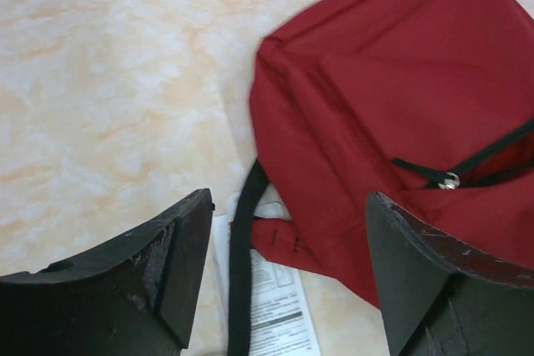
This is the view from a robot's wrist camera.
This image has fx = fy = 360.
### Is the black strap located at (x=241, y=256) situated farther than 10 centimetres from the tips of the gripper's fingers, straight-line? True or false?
true

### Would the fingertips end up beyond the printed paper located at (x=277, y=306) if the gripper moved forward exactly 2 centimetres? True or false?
false

